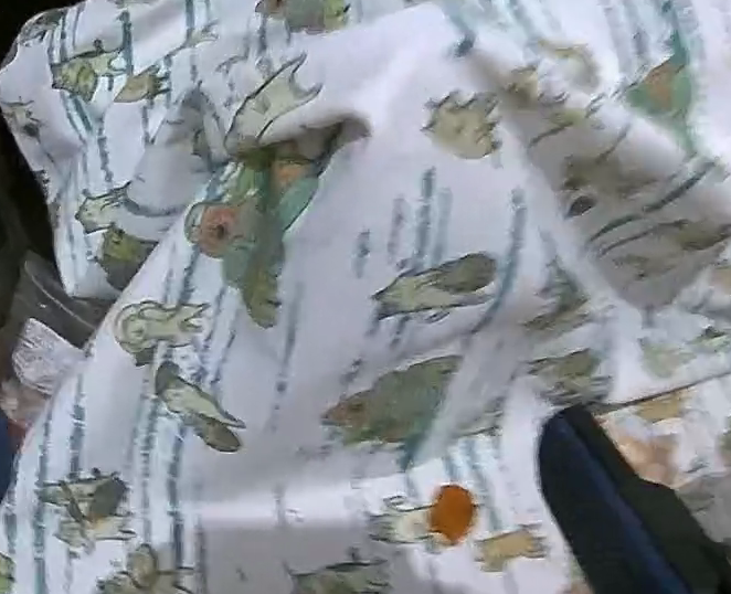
farther from camera: point <222, 555> than point <362, 369>?
yes
Depth estimate for point <405, 149>, please. A rough figure will do. Say it as you would aloud.
twenty-three centimetres
From where the camera stands, is point <8, 245> or point <262, 1> closer?
point <262, 1>
What is the depth value of point <125, 566>? A rough figure will do. Say it as you would aloud.
thirty-four centimetres
